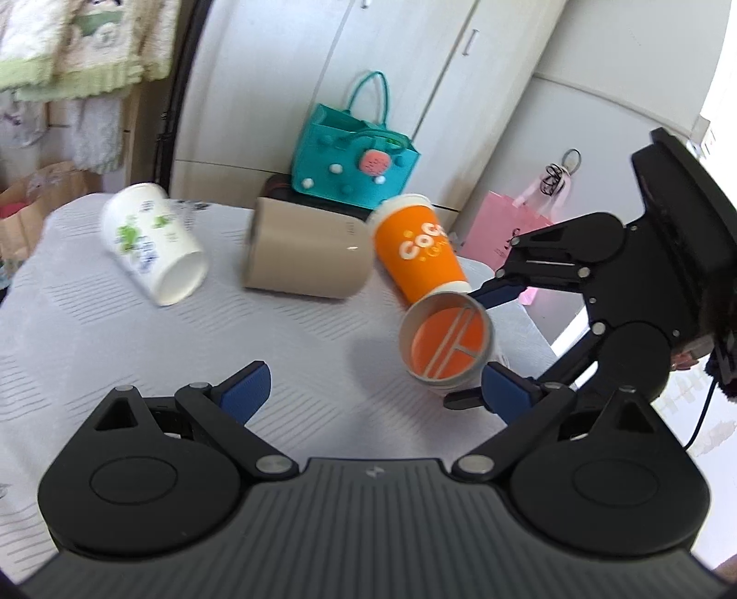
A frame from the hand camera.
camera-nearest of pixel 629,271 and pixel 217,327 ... pixel 629,271
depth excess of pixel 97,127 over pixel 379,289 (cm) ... 24
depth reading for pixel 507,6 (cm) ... 77
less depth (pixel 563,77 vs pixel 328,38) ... pixel 328,38
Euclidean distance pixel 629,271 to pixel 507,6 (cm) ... 113
